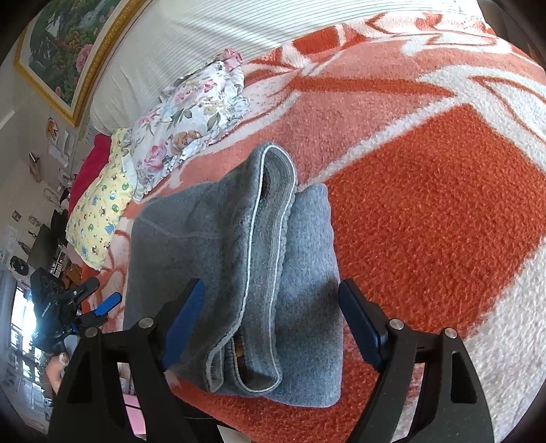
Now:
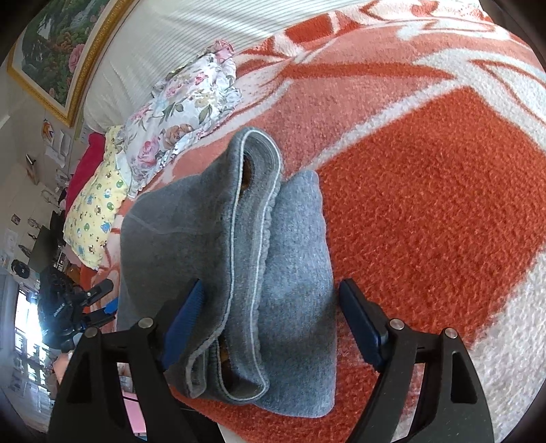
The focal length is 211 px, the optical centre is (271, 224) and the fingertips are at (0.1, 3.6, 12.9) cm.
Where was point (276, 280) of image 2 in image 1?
[291, 281]
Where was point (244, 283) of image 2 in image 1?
[263, 284]
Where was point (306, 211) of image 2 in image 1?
[318, 220]
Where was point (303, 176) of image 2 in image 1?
[315, 189]
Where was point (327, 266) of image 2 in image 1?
[335, 269]
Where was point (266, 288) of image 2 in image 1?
[282, 288]
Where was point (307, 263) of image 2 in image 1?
[318, 267]
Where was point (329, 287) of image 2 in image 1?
[337, 288]
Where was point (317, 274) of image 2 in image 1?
[326, 276]
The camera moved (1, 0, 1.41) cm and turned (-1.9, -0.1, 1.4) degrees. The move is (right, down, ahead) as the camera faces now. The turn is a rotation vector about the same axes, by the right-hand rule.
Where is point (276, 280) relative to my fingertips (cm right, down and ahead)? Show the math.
In image 1: (291, 281)
Lens distortion: small
With the camera's turn undone = (291, 281) rotated by (1.9, 0.1, -1.4) degrees = (292, 273)
Shift in x = 292 − 276 = 16 px
Pixels from centre = 292 − 271 = 21 px
Depth = (focal length × move right − pixels from centre × move ahead) / shift = (211 × 1 − 21 × 1.41) / 16 = (211 − 29.61) / 16 = 181.39 / 16 = 11.3 cm
Right of the camera = (x − centre x) × depth / focal length = (276 − 271) × 11.3 / 211 = 0.3 cm
Down from the camera = (y − centre y) × depth / focal length = (280 − 224) × 11.3 / 211 = 3.0 cm
Offset = (right, down, depth) − fingertips = (0.3, 3.0, 11.3) − (0.1, 3.6, 12.9) = (0.2, -0.6, -1.6) cm
Between the fingers? yes
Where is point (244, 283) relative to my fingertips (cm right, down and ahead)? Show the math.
In image 1: (263, 284)
Lens distortion: small
With the camera's turn undone = (263, 284) rotated by (1.9, 0.1, -1.4) degrees = (265, 277)
Shift in x = 265 − 244 = 21 px
Pixels from centre = 265 − 271 = -6 px
Depth = (focal length × move right − pixels from centre × move ahead) / shift = (211 × 1 − (-6) × 1.41) / 21 = (211 − (-8.46)) / 21 = 219.46 / 21 = 10.5 cm
Right of the camera = (x − centre x) × depth / focal length = (244 − 271) × 10.5 / 211 = -1.3 cm
Down from the camera = (y − centre y) × depth / focal length = (283 − 224) × 10.5 / 211 = 2.9 cm
Offset = (right, down, depth) − fingertips = (-1.3, 2.9, 10.5) − (0.1, 3.6, 12.9) = (-1.4, -0.7, -2.4) cm
Between the fingers? maybe
